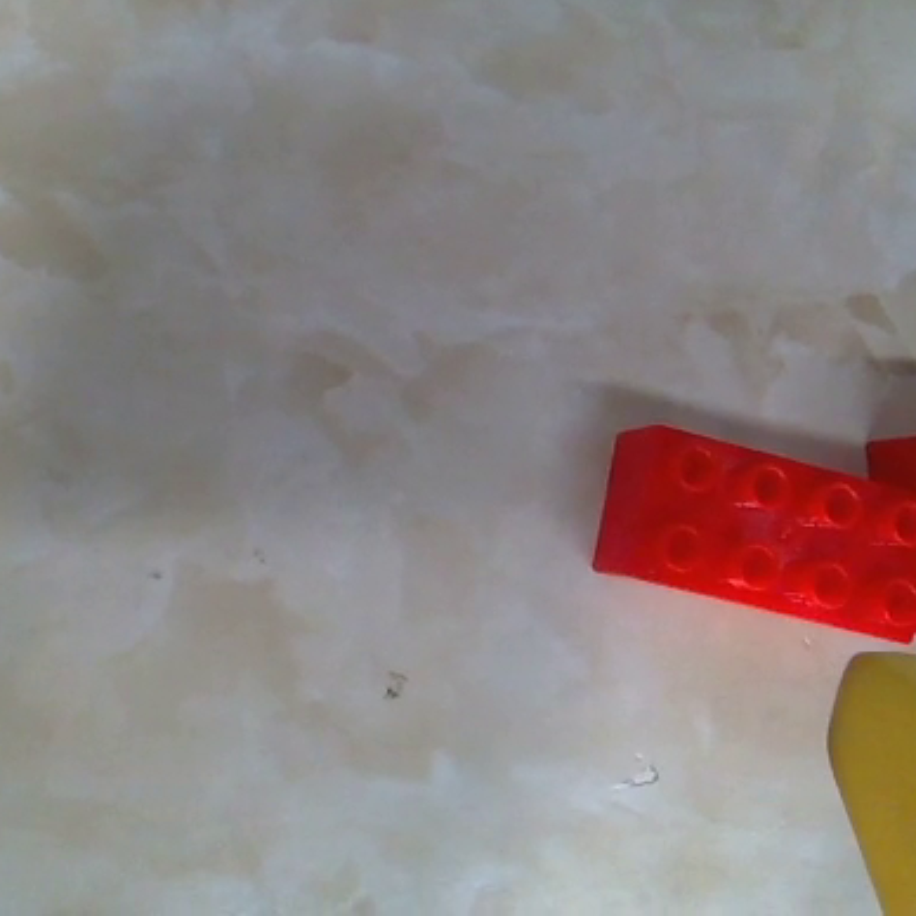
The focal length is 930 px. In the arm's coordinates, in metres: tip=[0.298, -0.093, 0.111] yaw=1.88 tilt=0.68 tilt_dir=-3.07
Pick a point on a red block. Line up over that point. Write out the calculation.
Red block: at (707, 515)
Spot straight below the gripper: (277, 621)
Offset right in the image: about 0.083 m
Offset up in the image: about 0.022 m
Image right, in the arm's axes = (cos(yaw), sin(yaw)) = (cos(1.88), sin(1.88)) = (-0.304, 0.953)
Image up, in the arm's axes = (-sin(yaw), cos(yaw)) = (-0.953, -0.304)
Move = offset right * image right + offset up * image up = 0.083 * (-0.304, 0.953) + 0.022 * (-0.953, -0.304) = (-0.046, 0.072) m
Target = tip + move = (0.298, -0.093) + (-0.046, 0.072) = (0.252, -0.021) m
Distance to move = sqrt((-0.046)^2 + 0.072^2) = 0.085 m
Lined up to begin with (within 0.02 m)? 0.085 >= 0.02, so no
